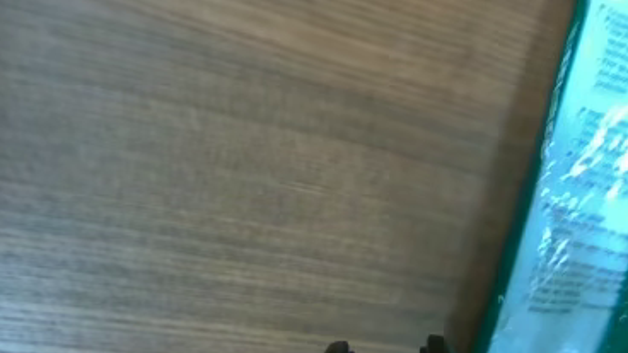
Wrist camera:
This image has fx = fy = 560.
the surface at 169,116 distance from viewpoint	6.8 inches
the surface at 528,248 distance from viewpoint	7.0 inches
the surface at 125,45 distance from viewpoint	6.6 inches
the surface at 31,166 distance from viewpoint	6.7 inches
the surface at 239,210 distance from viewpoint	7.1 inches
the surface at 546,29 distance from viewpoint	7.2 inches
